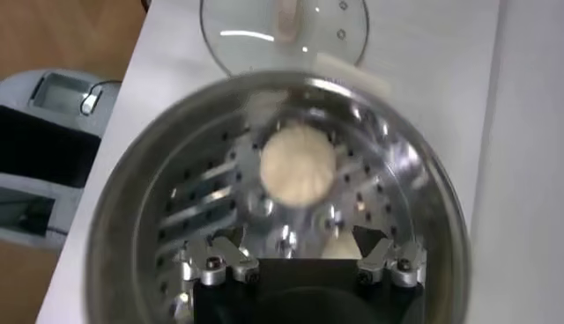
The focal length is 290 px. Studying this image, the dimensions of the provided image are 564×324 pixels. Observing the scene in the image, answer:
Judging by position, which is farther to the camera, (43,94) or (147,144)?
(43,94)

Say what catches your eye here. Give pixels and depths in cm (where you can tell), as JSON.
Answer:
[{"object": "steamer", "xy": [142, 220], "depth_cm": 26.7}, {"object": "glass lid", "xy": [282, 36]}]

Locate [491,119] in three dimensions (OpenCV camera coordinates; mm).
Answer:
(364, -81, 511)

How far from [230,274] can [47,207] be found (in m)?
1.028

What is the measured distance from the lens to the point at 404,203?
298mm

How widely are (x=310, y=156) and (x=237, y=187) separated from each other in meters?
0.083

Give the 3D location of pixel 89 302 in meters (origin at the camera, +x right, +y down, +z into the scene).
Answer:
(-0.135, 0.094, 0.200)

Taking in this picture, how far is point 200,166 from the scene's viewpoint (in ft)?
0.953

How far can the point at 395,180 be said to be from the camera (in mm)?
301

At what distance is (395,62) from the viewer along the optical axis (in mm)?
510

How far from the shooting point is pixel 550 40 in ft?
1.755

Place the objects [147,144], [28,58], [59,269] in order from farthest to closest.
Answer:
[28,58] > [59,269] > [147,144]

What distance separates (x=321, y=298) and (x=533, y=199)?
52.8 cm

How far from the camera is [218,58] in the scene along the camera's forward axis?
0.469 meters

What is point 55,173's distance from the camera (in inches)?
33.72

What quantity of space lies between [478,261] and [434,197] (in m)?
0.292

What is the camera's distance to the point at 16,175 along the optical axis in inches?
34.25

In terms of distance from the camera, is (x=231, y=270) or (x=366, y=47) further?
(x=366, y=47)
